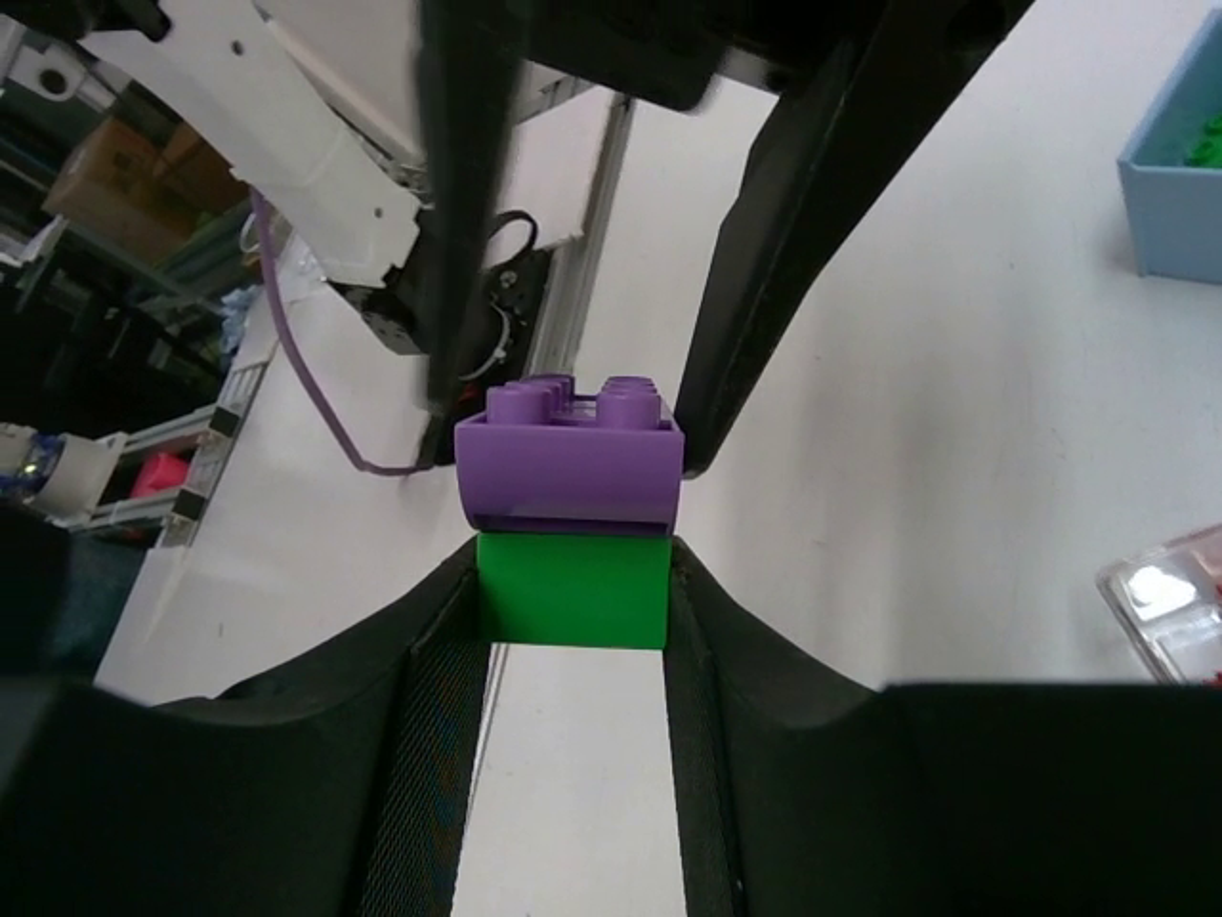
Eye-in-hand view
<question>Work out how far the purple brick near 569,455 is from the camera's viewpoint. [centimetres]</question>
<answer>about 10 centimetres</answer>
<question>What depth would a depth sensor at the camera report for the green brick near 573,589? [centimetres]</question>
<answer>about 12 centimetres</answer>
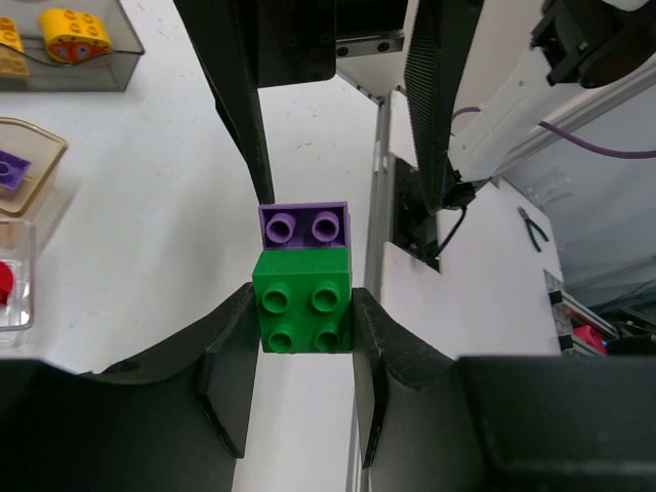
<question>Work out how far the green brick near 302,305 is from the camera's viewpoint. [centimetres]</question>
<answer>about 13 centimetres</answer>
